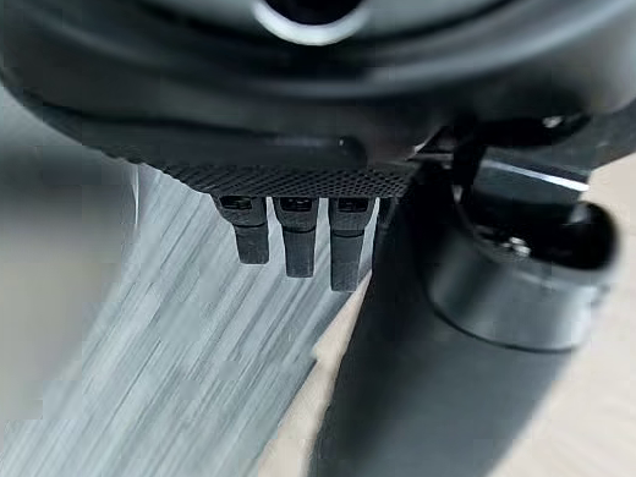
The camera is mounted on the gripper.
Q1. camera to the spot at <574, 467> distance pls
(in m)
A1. It's 0.367 m away.

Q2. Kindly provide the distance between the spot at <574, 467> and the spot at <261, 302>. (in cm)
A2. approx 52.9 cm

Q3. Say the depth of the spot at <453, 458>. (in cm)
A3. About 6.2 cm.

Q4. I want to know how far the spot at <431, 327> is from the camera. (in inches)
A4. The depth is 2.2 in.

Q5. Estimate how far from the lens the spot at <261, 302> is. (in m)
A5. Looks like 0.718 m.

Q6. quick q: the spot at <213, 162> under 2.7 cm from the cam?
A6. No.

